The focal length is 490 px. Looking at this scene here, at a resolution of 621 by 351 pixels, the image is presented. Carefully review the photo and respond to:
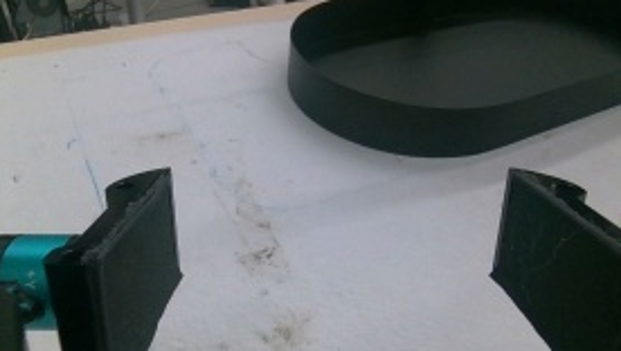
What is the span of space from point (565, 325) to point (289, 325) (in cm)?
10.8

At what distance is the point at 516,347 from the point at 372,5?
263 mm

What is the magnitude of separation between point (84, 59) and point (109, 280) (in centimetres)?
29.6

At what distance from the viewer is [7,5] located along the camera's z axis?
1338mm

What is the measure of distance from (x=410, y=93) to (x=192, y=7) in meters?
1.946

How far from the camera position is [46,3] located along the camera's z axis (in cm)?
138.1

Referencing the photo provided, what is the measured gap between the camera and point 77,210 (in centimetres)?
21.3

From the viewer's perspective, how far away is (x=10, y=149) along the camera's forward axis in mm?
244

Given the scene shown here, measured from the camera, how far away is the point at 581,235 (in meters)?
0.082

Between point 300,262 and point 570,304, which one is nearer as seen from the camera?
point 570,304

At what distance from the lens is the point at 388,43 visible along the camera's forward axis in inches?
14.36

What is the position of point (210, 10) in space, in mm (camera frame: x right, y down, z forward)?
(-416, -682, 2032)

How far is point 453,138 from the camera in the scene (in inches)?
9.97

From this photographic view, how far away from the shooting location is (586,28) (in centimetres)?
40.9

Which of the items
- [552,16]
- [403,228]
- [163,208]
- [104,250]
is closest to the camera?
[104,250]

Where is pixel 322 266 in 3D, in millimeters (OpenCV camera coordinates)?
(5, 37, 197)

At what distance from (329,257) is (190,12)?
2002 millimetres

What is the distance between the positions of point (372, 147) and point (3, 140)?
0.193 metres

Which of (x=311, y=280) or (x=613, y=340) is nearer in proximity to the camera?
(x=613, y=340)

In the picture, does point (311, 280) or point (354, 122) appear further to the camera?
point (354, 122)

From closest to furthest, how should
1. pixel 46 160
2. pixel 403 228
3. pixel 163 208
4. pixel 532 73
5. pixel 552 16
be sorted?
pixel 163 208, pixel 403 228, pixel 46 160, pixel 532 73, pixel 552 16

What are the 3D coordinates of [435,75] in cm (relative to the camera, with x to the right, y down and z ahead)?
(8.3, -6.7, 33.3)

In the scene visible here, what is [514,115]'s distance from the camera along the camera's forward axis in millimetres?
260
